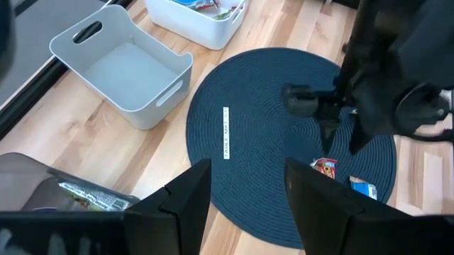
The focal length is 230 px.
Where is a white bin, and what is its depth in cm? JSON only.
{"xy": [133, 70], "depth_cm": 43.5}
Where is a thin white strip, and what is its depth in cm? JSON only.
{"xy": [225, 142], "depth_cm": 39.5}
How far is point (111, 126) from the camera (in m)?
0.390
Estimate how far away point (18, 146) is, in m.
0.361
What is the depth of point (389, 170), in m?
0.400
